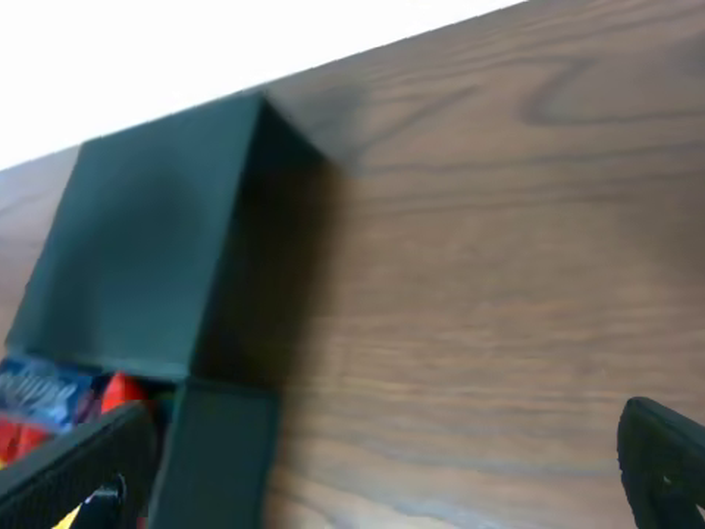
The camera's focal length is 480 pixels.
In camera coordinates, the spot at (x=182, y=373) has a depth of twenty-six centimetres.
The spot at (x=56, y=262) sits thirty-six centimetres from the camera.
The distance between the lens and the spot at (x=156, y=83) is fifty centimetres.
Measured from the camera, the spot at (x=93, y=99) is fifty-five centimetres away.
The spot at (x=156, y=83) and the spot at (x=93, y=99) are ten centimetres apart.
From where the picture was taken, the spot at (x=381, y=115) is about thirty-six centimetres away.
The camera is separated from the spot at (x=392, y=266) by thirty-one centimetres.
